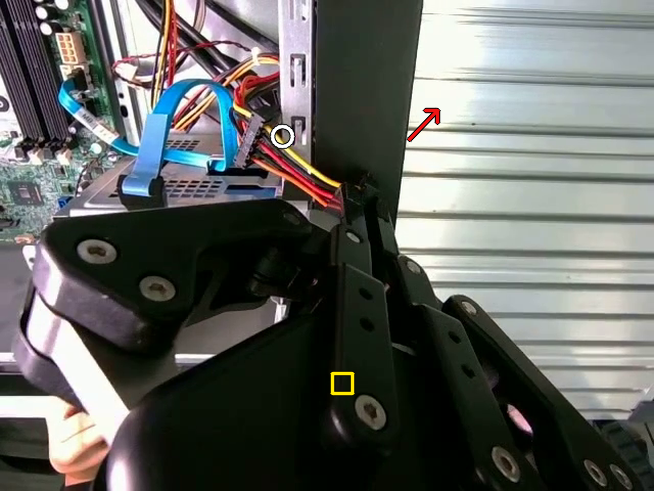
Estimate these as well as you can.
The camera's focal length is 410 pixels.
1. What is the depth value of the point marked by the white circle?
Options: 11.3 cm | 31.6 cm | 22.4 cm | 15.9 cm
15.9 cm
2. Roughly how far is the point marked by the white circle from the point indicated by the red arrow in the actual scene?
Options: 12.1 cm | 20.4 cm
20.4 cm
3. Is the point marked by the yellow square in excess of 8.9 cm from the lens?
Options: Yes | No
No
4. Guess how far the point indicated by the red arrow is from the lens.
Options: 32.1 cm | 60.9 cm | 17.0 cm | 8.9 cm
32.1 cm
